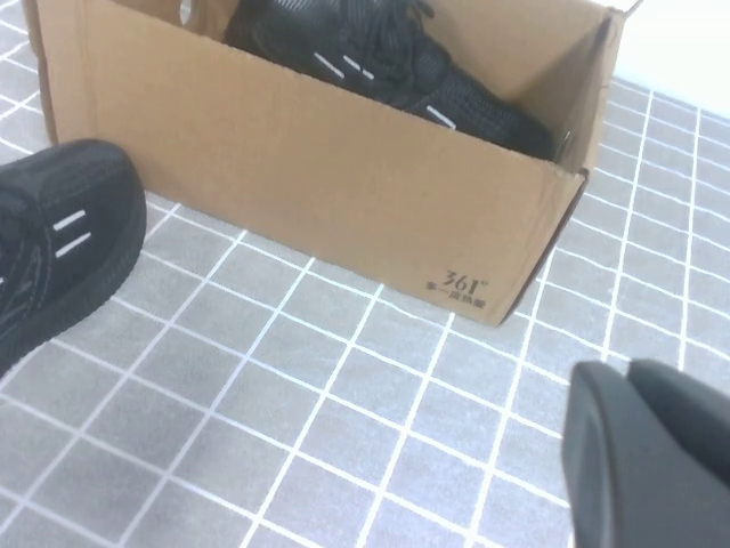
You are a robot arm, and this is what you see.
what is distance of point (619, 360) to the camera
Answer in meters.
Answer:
about 0.427 m
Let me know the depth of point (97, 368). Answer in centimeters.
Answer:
about 35.4 cm
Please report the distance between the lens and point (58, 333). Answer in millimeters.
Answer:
about 362 mm
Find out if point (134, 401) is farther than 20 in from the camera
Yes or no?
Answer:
no
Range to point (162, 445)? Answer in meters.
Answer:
about 0.331 m
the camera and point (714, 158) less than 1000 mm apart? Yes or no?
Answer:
yes
